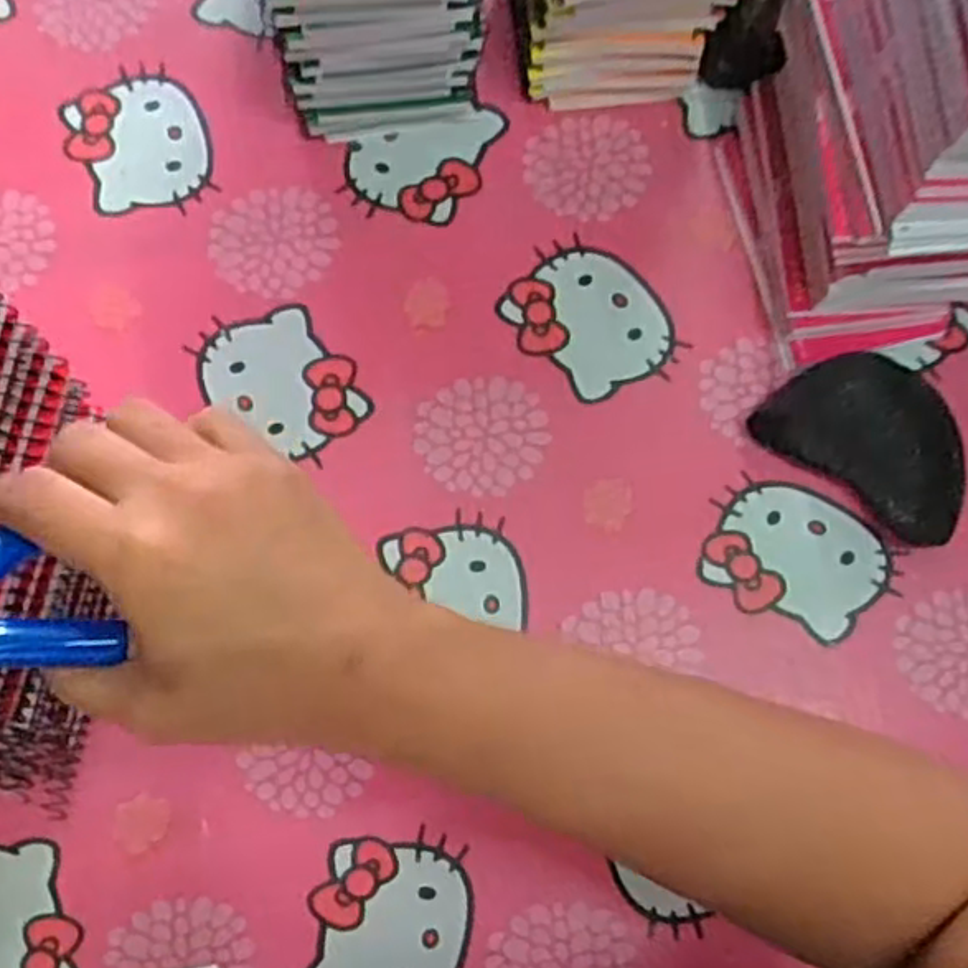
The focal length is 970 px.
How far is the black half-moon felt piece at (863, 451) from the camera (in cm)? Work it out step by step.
Edges: (766, 396), (956, 529)
Physical size: about 11.3 cm
Size in the image = sqrt((956 - 766)^2 + (529 - 396)^2) = 232 px
Depth = focal length * physical size / size in the image = 970 * 11.3 / 232 = 47.2 cm
